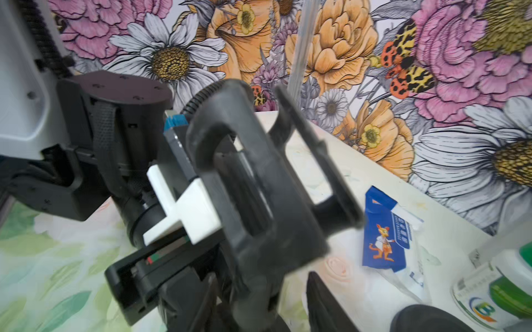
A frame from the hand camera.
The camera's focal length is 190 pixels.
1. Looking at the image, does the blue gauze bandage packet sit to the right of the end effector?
yes
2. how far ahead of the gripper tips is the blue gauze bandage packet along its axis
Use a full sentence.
Along the tool axis, the blue gauze bandage packet sits beyond the tool tip by 5.0 inches.
